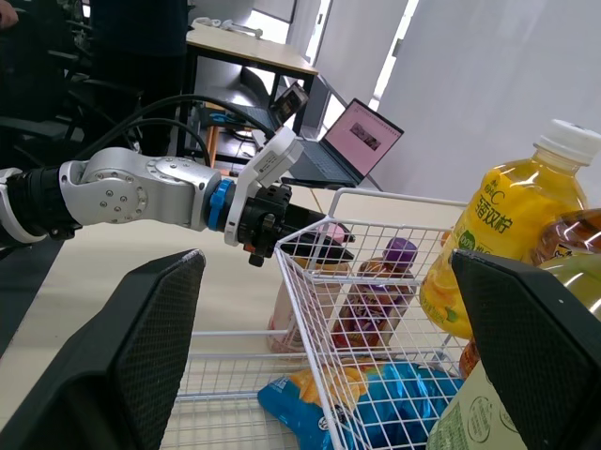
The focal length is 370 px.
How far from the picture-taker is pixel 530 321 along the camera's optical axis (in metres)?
0.070

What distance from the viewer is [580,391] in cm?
6.0

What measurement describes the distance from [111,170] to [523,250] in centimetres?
32.7

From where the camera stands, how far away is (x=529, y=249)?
0.246 meters

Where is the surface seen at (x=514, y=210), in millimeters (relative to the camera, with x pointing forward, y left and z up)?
(242, -141, 12)

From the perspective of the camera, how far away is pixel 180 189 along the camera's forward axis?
328 millimetres

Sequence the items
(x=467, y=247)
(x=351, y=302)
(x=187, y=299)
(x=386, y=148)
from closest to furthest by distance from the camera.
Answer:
(x=187, y=299) → (x=467, y=247) → (x=351, y=302) → (x=386, y=148)

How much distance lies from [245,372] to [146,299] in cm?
35.5

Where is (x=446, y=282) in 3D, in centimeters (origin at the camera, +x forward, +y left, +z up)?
(29.1, -11.5, -4.3)

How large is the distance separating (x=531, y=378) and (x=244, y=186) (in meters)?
0.281

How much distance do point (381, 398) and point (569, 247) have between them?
0.557 ft

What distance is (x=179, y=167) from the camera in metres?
0.341

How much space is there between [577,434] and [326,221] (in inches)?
9.19

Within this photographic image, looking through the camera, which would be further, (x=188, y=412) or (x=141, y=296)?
(x=188, y=412)

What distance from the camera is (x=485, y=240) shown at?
0.258 meters

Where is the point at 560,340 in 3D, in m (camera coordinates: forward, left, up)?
(0.062, -0.044, -0.019)

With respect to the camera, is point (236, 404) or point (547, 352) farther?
point (236, 404)

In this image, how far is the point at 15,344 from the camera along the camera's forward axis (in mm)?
359

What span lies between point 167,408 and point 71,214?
30.7cm

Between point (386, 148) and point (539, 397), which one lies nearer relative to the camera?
point (539, 397)

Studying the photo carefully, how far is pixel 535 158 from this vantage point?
0.245 metres

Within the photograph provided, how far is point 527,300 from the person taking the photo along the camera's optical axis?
0.231 ft

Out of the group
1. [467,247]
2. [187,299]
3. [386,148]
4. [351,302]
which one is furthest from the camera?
[386,148]
